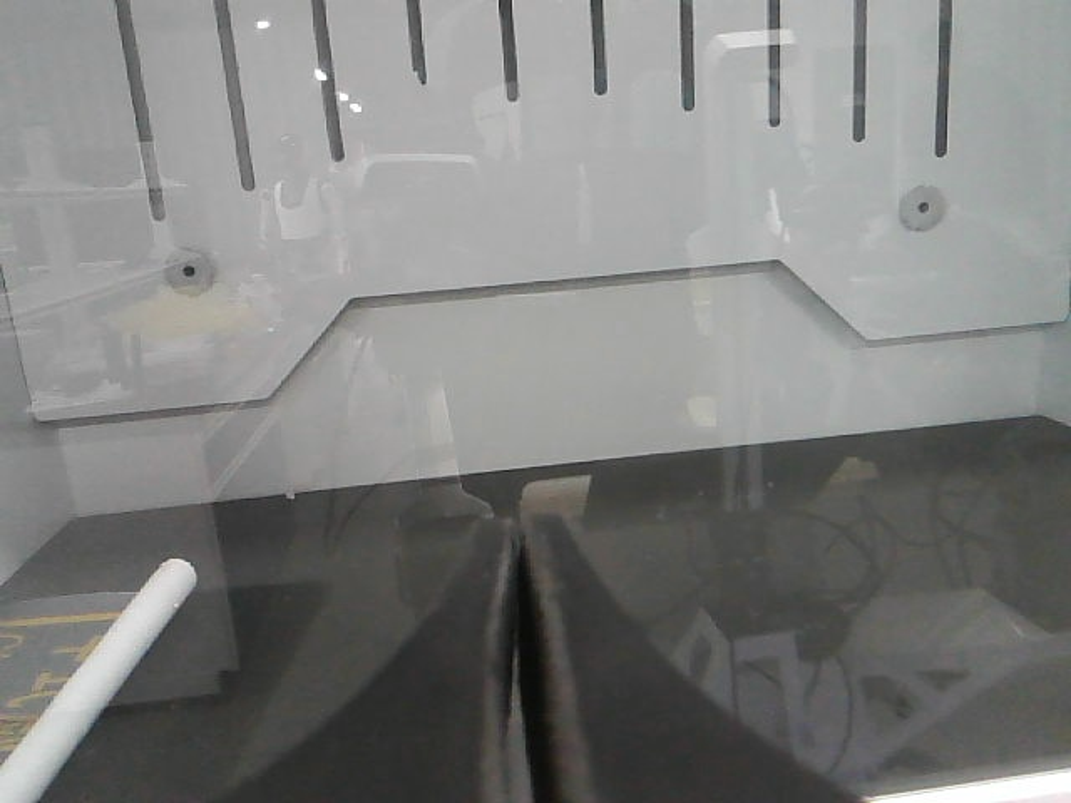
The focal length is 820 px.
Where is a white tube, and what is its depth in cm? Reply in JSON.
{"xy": [35, 762], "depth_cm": 50.3}
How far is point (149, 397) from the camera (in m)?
0.94
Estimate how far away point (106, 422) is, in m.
0.96
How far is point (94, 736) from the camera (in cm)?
57.2
